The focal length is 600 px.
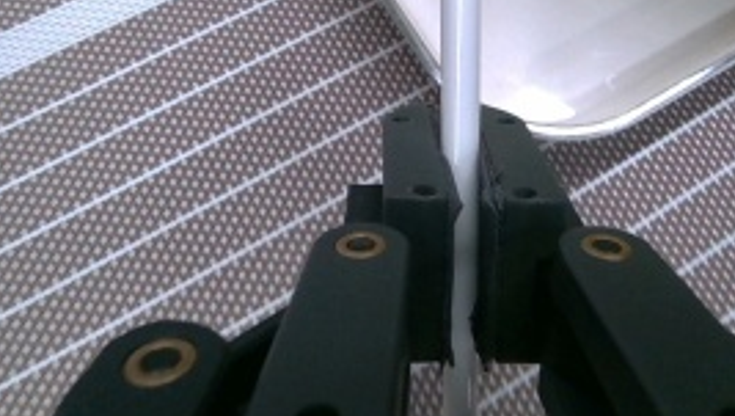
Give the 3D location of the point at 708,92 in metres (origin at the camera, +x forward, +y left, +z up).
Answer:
(0.133, -0.080, 0.027)

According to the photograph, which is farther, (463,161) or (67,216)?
(67,216)

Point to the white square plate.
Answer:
(488,15)

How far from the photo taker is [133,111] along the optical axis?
5.35 inches

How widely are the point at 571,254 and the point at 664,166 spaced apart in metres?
0.072

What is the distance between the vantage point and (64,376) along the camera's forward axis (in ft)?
0.406

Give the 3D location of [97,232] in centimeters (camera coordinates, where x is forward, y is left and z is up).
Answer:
(13.0, 5.6, -0.5)

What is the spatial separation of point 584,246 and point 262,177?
7.7cm

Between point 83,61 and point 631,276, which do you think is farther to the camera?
point 83,61

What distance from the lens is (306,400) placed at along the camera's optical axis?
5.4cm

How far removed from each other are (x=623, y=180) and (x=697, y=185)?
0.017 meters

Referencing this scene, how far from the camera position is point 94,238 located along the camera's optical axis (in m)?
0.130

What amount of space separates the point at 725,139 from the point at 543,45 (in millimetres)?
47

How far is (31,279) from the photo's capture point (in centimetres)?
12.8

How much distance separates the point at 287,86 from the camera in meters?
0.136

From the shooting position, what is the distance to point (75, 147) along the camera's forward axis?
0.134 m

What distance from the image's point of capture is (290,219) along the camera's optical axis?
12.9 centimetres
